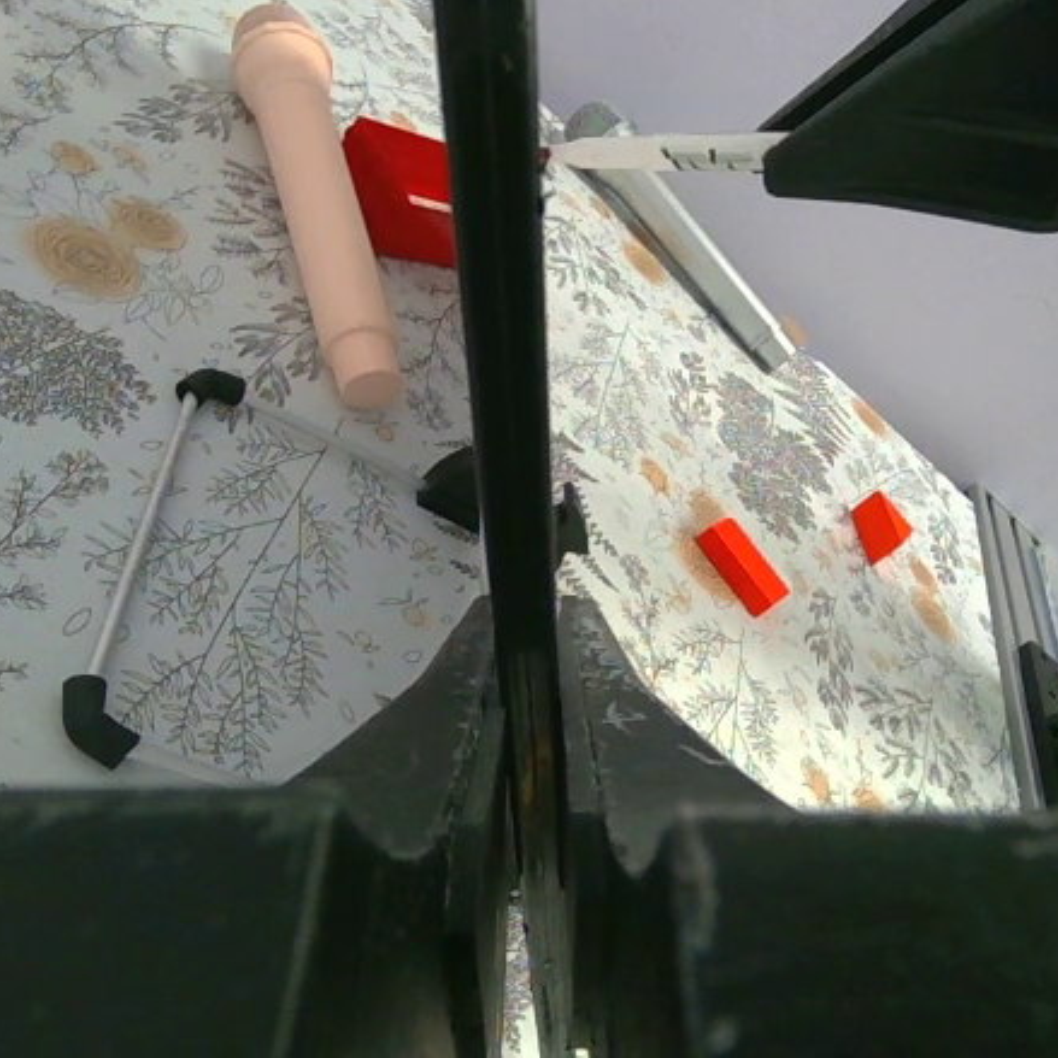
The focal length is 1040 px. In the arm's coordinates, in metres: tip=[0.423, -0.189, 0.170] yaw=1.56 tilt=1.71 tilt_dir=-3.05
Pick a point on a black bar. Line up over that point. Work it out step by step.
Black bar: pixel (478, 75)
Where the gripper would land: (133, 1008)
Error right in the image ≈ -0.054 m, after correcting for the viewing angle (in raw pixels, the point is right of the landing spot)
Error up in the image ≈ -0.034 m, after correcting for the viewing angle (in raw pixels, the point is above the landing spot)
Image right, in the arm's axes = (cos(yaw), sin(yaw)) = (cos(1.56), sin(1.56)) = (0.011, 1.000)
Image up, in the arm's axes = (-sin(yaw), cos(yaw)) = (-1.000, 0.011)
Move = error right × image right + error up × image up = -0.054 × (0.011, 1.000) + (-0.034) × (-1.000, 0.011) = (0.033, -0.054) m
Goal = tip + move = (0.423, -0.189) + (0.033, -0.054) = (0.456, -0.243) m
Distance to move = √(0.033² + (-0.054)²) = 0.063 m
Already lined up (within 0.02 m)? 0.063 ≥ 0.02, so no
